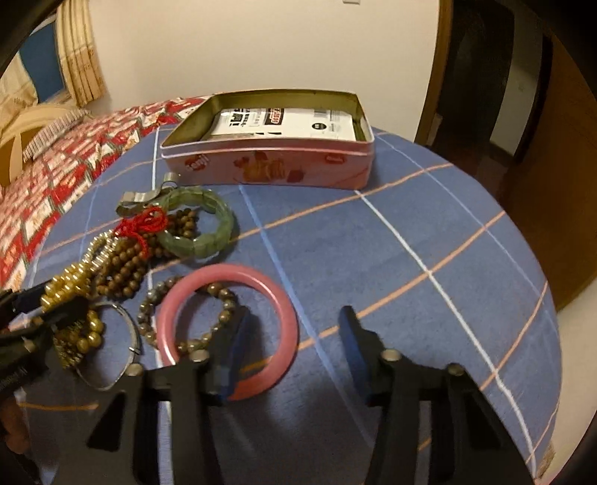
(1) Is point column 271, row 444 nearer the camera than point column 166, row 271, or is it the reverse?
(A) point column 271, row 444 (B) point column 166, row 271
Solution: (A)
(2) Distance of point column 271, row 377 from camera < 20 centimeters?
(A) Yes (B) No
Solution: (A)
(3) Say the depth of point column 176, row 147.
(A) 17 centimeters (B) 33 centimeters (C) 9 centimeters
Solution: (A)
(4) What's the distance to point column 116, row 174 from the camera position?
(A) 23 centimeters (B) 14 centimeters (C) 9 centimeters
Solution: (A)
